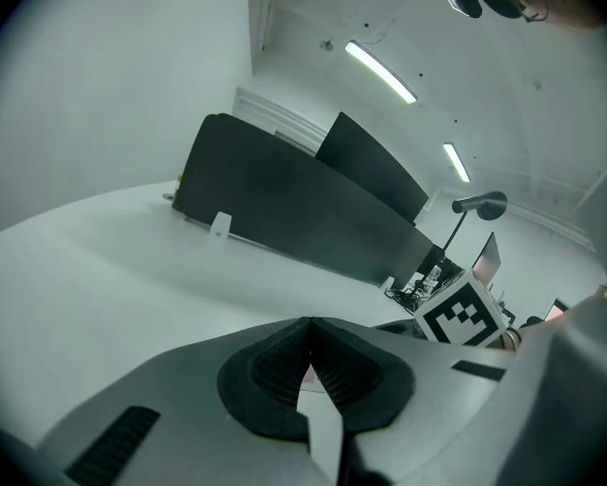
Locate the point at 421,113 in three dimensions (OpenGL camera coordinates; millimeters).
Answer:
(2176, 2394, -2048)

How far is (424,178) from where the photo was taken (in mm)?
3408

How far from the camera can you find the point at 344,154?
0.483m

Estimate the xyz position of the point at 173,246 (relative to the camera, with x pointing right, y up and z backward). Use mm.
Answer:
(-226, -7, -240)

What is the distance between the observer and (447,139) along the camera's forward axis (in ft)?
7.219

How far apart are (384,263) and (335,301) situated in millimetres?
277

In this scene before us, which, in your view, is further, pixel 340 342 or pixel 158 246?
pixel 158 246

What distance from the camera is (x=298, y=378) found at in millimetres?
87

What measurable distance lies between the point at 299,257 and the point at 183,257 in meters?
0.275

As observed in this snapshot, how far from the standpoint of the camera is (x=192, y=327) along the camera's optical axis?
145mm

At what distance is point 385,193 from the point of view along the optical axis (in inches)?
23.22

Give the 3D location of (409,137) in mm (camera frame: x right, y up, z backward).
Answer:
(2369, 2365, -2785)

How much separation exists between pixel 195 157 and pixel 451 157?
140.91 inches

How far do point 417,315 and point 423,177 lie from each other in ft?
15.654

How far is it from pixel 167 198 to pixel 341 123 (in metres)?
0.574

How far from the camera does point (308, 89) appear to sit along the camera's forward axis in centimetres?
229.6

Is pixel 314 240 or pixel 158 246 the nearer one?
pixel 158 246

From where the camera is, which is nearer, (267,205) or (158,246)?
(158,246)

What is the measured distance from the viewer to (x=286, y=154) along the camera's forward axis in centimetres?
31.5

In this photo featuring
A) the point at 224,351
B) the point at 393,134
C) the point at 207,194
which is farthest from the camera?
the point at 393,134

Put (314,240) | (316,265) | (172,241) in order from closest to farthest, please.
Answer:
1. (172,241)
2. (314,240)
3. (316,265)

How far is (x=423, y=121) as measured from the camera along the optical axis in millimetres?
2182

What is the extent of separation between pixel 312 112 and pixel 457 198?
3988mm
